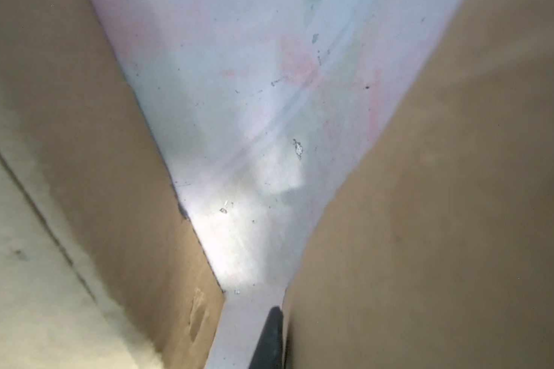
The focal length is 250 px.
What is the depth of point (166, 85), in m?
0.107
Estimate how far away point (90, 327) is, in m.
0.085
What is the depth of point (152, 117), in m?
0.112
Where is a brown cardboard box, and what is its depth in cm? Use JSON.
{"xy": [29, 67], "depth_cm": 6.7}
